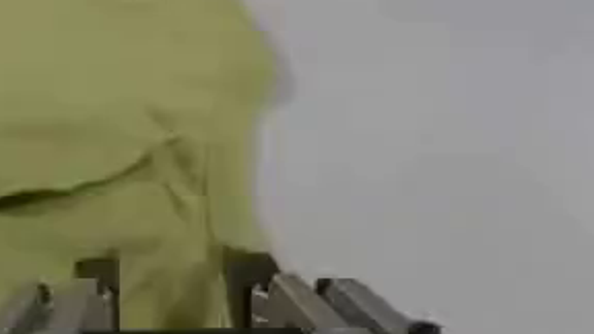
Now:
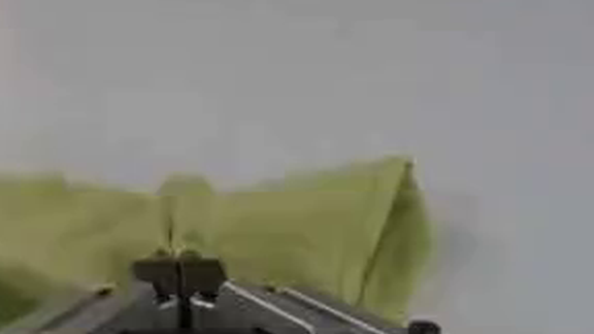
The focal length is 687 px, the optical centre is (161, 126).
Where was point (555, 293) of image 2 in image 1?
[353, 106]
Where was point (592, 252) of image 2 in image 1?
[382, 79]
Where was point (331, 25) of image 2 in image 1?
out of view
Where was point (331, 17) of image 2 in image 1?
out of view
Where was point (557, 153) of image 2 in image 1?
[364, 12]
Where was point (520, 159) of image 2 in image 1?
[336, 15]
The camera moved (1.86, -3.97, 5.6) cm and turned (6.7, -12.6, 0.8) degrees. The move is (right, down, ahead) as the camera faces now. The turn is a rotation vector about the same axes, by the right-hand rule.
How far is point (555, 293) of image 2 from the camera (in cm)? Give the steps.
Same point in image 1: (353, 106)
Lens distortion: small
With the camera's turn undone = (353, 106) rotated by (-6.7, 12.6, -0.8) degrees = (531, 185)
Shift in y = 185 − 293 = -108 px
Pixels from centre = 185 − 126 = 59 px
Depth = (focal length × move down − pixels from centre × move ahead) / shift = (687 × (-3.97) − 59 × 5.6) / (-108) = (-2727.39 − 330.4) / (-108) = -3057.79 / (-108) = 28.3 cm
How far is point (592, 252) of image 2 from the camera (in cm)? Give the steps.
Same point in image 1: (382, 79)
Lens distortion: too large to triangulate
Estimated depth ≈ 29.0 cm
